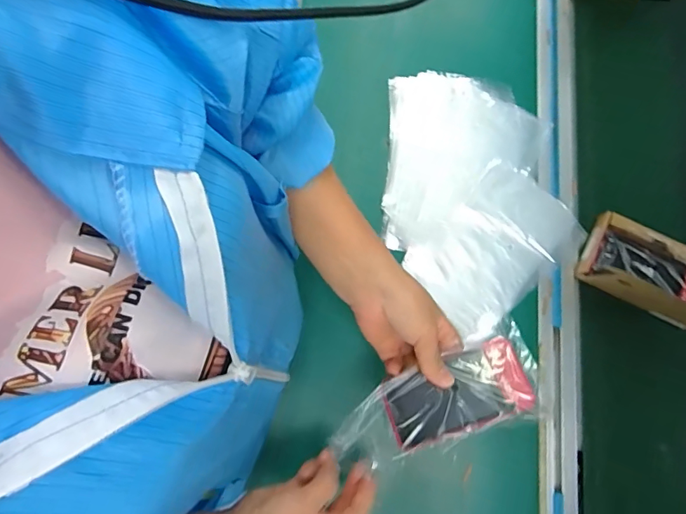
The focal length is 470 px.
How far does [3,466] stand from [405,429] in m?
0.298

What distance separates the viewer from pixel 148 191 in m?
0.181

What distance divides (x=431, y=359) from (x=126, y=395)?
0.847ft

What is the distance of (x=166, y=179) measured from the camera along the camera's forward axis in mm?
185

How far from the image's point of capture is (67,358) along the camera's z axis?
0.601ft

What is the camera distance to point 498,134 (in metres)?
0.550

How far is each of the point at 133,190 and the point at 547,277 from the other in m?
0.462

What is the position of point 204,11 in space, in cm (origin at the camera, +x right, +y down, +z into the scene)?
(-5.8, -10.3, 19.7)

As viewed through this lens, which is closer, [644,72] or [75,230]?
[75,230]

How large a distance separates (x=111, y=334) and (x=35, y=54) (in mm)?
105

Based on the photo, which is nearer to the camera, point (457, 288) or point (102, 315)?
point (102, 315)

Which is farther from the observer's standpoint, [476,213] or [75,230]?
[476,213]

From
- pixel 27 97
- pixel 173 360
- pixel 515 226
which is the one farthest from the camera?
pixel 515 226

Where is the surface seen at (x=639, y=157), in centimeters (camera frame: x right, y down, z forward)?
(43.9, -14.7, 67.5)

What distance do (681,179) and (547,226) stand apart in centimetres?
31.9

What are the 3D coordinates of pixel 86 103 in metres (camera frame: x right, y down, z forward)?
(-0.090, -0.054, 0.166)

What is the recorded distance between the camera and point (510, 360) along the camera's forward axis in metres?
0.387

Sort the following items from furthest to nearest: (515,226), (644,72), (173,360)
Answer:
(644,72) → (515,226) → (173,360)

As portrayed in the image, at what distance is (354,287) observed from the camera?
0.375 meters

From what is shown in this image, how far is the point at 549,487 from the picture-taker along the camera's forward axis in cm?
48.0

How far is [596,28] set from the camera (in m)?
0.610

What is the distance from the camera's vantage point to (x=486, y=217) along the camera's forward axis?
0.533 metres

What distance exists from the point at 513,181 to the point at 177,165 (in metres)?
0.445
